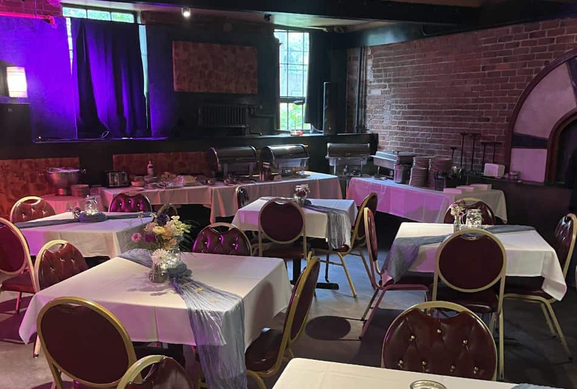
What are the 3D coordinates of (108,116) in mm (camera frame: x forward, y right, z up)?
(6246, -2345, 1016)

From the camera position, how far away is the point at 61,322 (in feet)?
5.90

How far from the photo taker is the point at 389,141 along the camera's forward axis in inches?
268

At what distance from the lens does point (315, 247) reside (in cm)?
399

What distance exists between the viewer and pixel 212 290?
2.21 metres

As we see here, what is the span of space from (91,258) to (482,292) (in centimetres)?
280

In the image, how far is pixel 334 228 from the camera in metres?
3.88

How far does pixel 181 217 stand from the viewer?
5.49 meters

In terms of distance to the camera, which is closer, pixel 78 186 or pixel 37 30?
pixel 78 186

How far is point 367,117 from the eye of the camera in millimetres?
7191

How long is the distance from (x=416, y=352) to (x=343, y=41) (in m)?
6.33

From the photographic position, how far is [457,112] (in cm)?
579

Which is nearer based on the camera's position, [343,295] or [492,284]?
[492,284]

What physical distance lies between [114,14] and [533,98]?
5.25 metres

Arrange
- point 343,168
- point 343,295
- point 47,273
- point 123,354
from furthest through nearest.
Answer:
point 343,168 > point 343,295 > point 47,273 > point 123,354

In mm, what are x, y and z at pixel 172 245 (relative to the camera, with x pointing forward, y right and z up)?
(2309, -557, -247)

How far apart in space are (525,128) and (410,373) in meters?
4.26

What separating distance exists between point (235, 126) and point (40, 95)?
2.54 meters

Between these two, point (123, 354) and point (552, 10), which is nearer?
point (123, 354)

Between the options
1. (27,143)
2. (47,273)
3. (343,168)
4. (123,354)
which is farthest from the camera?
(343,168)

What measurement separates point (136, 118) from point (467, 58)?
4250 mm

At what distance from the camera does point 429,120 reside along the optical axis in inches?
242

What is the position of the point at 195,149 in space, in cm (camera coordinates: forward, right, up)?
(571, -111, 53)
